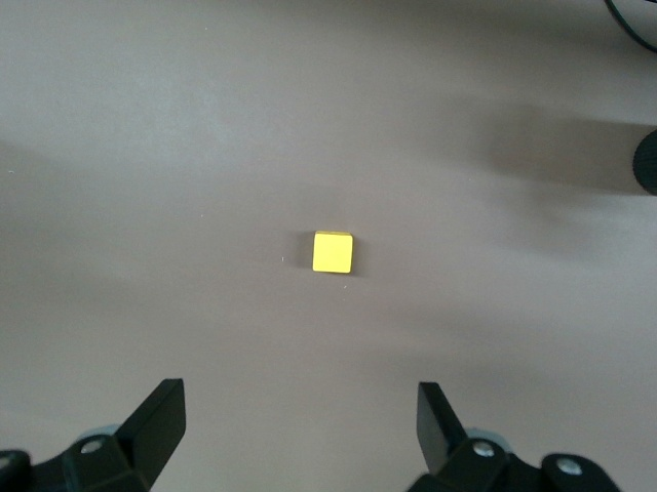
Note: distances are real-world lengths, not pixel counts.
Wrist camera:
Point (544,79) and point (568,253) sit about 24.5 centimeters from each other.
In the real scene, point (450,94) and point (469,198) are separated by 14.5 centimeters, point to point.
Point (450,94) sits 54.1 centimeters from the camera.
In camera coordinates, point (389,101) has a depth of 54.4 centimeters.
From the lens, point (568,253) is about 56.5 centimeters away.
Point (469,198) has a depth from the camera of 55.8 centimeters.
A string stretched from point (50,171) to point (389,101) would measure 48.8 centimeters.
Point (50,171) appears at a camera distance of 56.0 centimeters.
